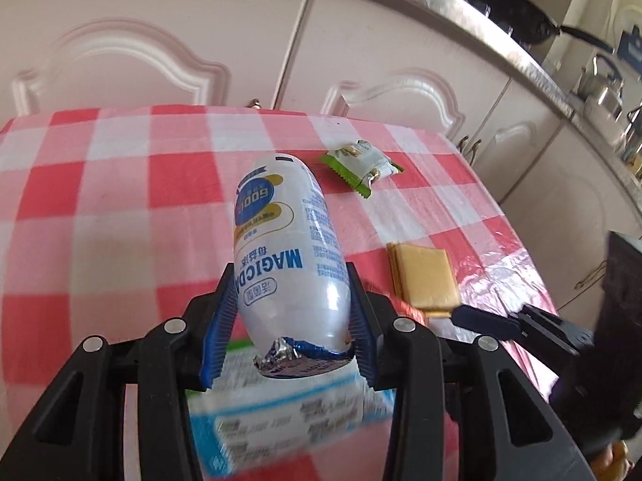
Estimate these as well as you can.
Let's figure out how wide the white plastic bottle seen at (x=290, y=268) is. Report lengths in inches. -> 1.5 inches
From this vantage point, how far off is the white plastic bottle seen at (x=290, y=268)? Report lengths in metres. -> 0.088 metres
